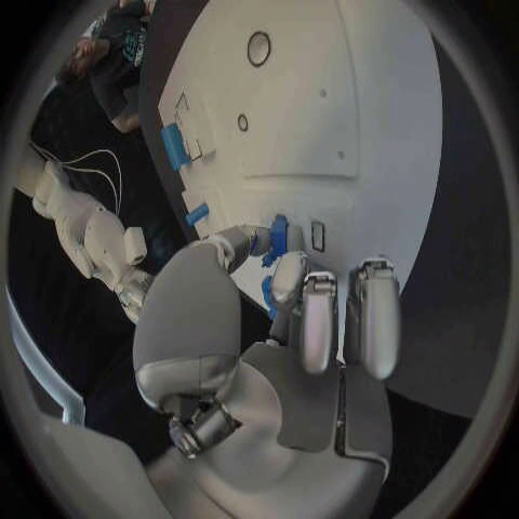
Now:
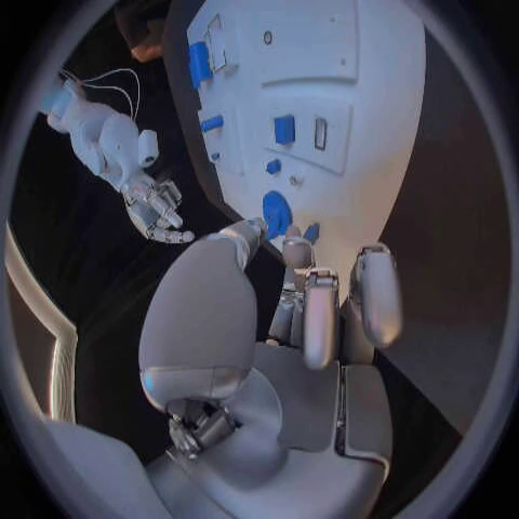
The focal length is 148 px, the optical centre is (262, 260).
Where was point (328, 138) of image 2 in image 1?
[327, 241]
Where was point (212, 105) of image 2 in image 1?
[195, 190]
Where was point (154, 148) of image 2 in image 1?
[141, 245]
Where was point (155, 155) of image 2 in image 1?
[143, 253]
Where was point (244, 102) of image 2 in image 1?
[228, 193]
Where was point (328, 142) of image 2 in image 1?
[327, 244]
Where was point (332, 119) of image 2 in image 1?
[330, 220]
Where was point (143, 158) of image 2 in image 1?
[131, 258]
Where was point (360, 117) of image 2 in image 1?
[363, 216]
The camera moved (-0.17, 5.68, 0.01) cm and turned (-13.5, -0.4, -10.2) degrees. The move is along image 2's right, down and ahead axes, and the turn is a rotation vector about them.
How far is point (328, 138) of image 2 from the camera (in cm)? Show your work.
Match in image 1: (327, 241)
Lens distortion: too large to triangulate
Estimated depth ≈ 10.6 cm
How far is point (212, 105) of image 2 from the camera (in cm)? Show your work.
Match in image 1: (195, 190)
Lens distortion: too large to triangulate
Estimated depth ≈ 20.0 cm
